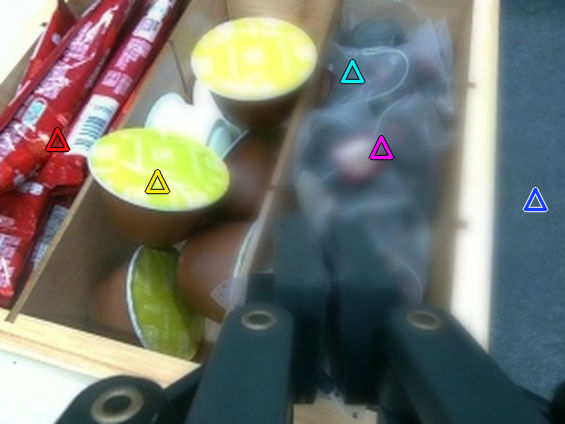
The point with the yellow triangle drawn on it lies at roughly 15.9 cm from the camera.
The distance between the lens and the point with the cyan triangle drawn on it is 21.1 cm.
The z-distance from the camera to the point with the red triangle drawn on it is 18.8 cm.
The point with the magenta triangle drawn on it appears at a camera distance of 19.0 cm.
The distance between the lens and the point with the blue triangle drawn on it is 99.4 cm.
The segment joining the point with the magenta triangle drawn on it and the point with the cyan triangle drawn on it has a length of 4.6 cm.
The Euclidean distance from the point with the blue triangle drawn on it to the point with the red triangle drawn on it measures 104.9 cm.
